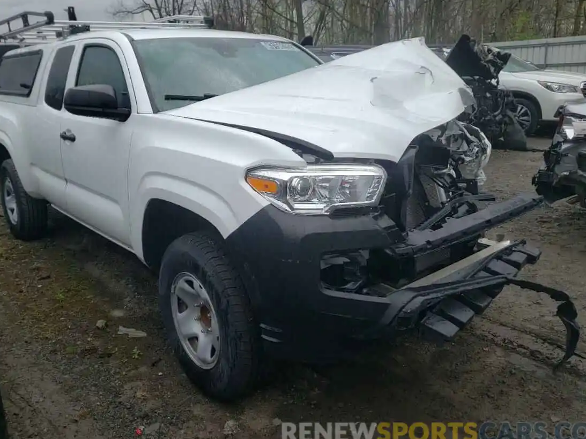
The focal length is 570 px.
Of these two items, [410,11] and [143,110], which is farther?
[410,11]

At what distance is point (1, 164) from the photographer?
18.9ft

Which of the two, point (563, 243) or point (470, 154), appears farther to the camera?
point (563, 243)

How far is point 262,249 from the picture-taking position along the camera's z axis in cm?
247

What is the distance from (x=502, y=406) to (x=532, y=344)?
0.73 m

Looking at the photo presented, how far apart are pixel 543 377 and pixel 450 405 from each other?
642 millimetres

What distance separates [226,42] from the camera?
4154 millimetres

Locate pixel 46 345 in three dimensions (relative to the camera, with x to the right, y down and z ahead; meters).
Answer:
(-1.61, 0.82, 3.75)

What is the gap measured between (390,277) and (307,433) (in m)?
0.90

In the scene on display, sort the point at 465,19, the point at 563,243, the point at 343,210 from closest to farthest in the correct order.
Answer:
the point at 343,210 < the point at 563,243 < the point at 465,19

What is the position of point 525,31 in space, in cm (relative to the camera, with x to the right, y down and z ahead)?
(949, -768, 2316)

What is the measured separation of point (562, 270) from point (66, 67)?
4371 millimetres

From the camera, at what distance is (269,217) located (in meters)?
2.45

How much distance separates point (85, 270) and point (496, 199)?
3452 mm

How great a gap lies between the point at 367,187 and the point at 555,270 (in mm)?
2923

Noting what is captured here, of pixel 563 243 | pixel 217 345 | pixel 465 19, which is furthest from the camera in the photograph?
pixel 465 19

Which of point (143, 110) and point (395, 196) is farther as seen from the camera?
point (143, 110)

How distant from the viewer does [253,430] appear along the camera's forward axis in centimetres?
287

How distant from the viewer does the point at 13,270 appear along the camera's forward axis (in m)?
5.06

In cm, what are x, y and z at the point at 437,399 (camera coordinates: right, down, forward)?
(78, 97, 310)

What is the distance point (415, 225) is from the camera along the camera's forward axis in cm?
303

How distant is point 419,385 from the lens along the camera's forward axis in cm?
322

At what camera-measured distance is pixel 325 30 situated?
31.5 meters
